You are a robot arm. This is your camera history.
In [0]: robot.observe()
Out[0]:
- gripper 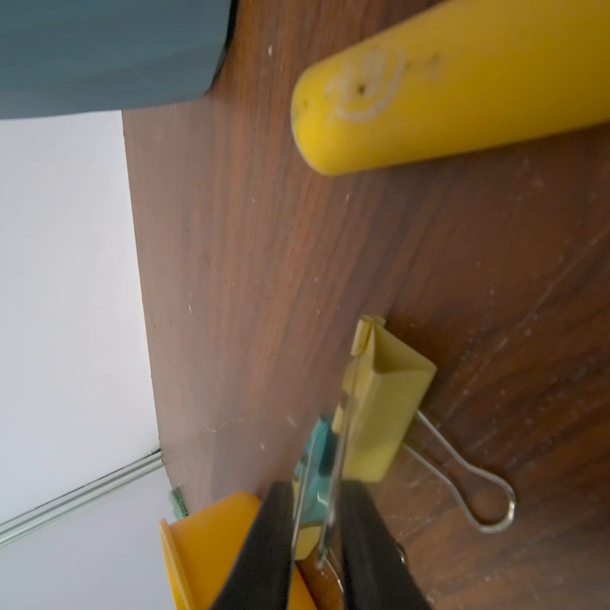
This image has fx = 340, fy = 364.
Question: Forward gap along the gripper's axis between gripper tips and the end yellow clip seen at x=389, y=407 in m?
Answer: 0.016

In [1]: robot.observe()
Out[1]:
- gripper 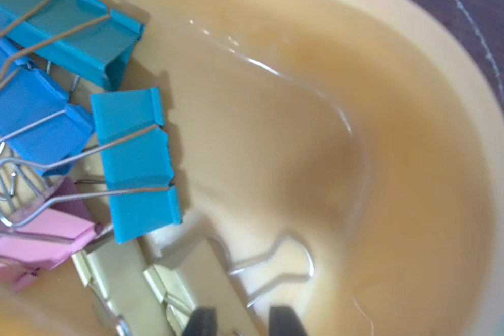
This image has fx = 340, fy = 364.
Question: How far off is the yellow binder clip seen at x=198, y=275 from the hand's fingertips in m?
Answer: 0.041

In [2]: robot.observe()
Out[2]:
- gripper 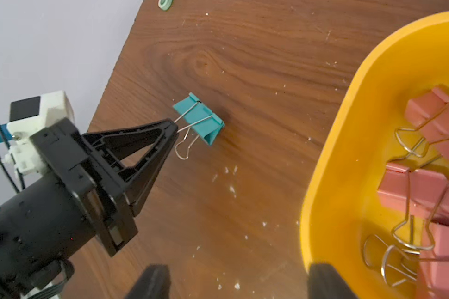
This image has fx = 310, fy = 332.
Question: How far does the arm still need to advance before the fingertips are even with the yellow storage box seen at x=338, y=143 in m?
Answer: 0.098

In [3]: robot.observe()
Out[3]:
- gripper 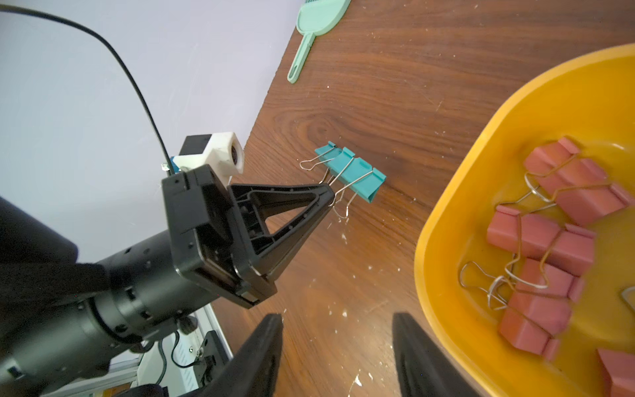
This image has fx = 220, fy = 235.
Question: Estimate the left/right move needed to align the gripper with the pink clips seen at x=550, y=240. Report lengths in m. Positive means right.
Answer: 0.144

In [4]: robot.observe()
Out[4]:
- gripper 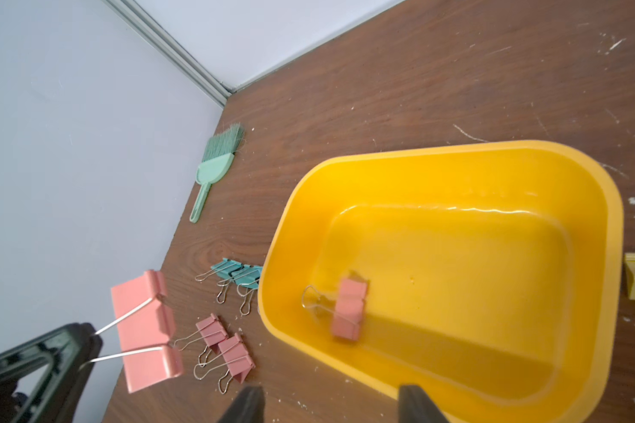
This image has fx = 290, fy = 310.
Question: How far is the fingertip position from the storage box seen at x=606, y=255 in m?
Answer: 0.154

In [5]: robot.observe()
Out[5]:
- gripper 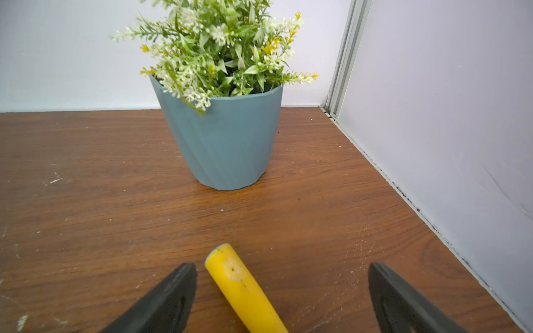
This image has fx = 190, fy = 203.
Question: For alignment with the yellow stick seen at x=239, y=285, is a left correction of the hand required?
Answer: yes

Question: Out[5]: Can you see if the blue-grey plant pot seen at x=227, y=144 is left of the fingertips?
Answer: yes

